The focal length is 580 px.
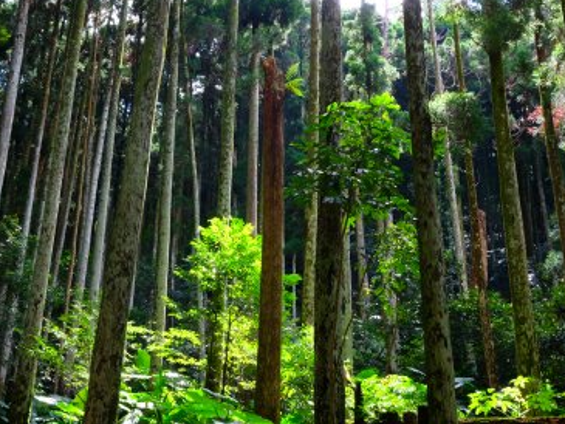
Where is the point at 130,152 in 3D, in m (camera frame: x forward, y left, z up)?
(6.90, 1.83, 0.72)

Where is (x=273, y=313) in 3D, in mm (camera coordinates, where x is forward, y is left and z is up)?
(8520, 143, -1513)

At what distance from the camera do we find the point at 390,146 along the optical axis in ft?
20.9

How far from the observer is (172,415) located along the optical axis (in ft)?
25.3

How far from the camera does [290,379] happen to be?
11.1 meters

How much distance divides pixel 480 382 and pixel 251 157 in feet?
32.2

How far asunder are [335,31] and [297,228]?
81.5 ft

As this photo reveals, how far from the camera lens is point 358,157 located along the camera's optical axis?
6.51 m

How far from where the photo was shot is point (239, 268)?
34.2 feet

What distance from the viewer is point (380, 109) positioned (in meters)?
6.49

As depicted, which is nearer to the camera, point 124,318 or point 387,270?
point 124,318

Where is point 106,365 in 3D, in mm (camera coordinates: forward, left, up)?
(6190, 1947, -1698)

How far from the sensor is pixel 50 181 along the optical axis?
11.6 m

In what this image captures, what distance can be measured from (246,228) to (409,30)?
5160 millimetres

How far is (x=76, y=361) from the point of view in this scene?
12.3m

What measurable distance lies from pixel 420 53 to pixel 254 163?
1144 cm

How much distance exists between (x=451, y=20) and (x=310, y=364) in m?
7.42

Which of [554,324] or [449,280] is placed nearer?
[554,324]

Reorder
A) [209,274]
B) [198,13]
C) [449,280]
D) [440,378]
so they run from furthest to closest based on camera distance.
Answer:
[449,280] > [198,13] > [209,274] > [440,378]

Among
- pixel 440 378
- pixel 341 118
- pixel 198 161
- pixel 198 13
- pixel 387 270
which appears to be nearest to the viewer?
pixel 440 378

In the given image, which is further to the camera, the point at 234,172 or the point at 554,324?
the point at 234,172

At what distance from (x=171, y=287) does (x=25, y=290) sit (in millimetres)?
14733

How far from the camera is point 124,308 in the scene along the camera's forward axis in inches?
250
